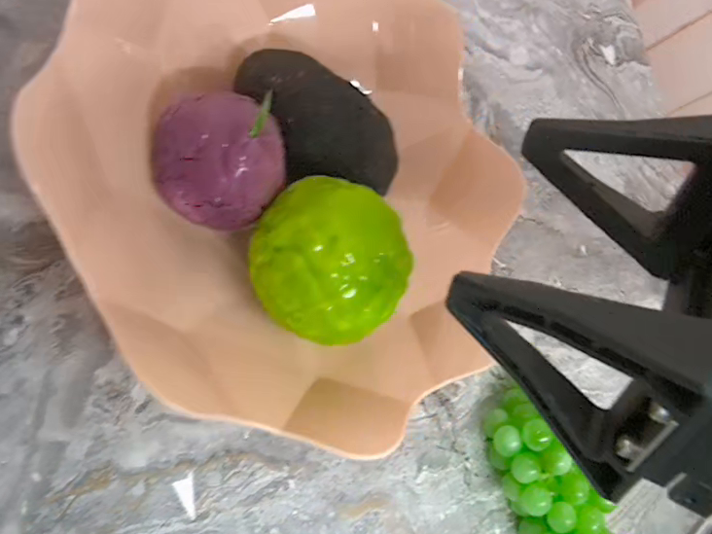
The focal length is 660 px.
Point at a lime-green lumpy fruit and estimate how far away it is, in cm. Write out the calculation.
Position in the image: (331, 257)
Edge pixels: (257, 224), (402, 296)
Apparent size = sqrt((402 - 257)**2 + (296 - 224)**2) = 162 px
Real size ~ 7.2 cm
Depth = focal length * real size / apparent size = 660 * 7.2 / 162 = 29.3 cm
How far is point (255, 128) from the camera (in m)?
0.29
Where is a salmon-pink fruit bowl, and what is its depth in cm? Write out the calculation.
Position in the image: (181, 1)
Edge pixels: (19, 94), (510, 223)
Apparent size = sqrt((510 - 19)**2 + (223 - 94)**2) = 508 px
Real size ~ 24.4 cm
Depth = focal length * real size / apparent size = 660 * 24.4 / 508 = 31.7 cm
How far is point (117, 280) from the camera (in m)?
0.26
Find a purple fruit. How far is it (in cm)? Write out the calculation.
Position in the image: (220, 176)
Edge pixels: (152, 161), (284, 161)
Apparent size = 284 - 152 = 132 px
Real size ~ 5.7 cm
Depth = focal length * real size / apparent size = 660 * 5.7 / 132 = 28.5 cm
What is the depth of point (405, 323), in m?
0.36
